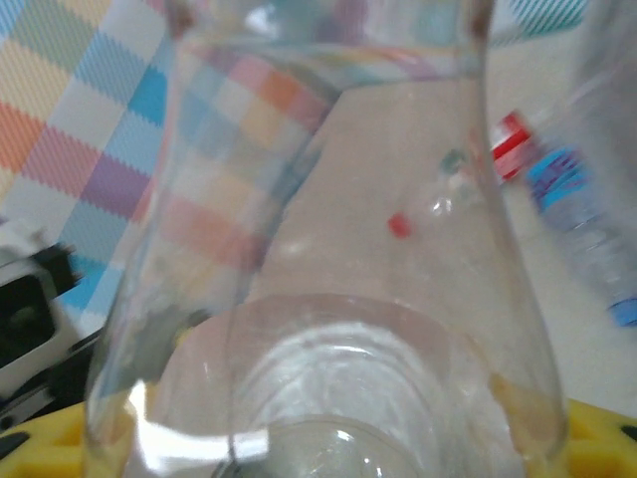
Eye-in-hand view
Guess how far pixel (536, 235) is from the lens. Reply in plain English. Estimated at 42.3 cm.
How much extra depth does pixel (532, 26) have over the blue-labelled bottle at (587, 229)? Reply in plain English. Around 19.8 cm, I think.
Pixel (624, 222) is how far from the camera? Reply in plain English. The camera is 32.0 cm from pixel (624, 222).
Tell me how much more distant pixel (133, 84) is than pixel (548, 298). Reply in plain English. That's about 27.4 cm.
is pixel (131, 237) more distant from the lens than pixel (542, 144) yes
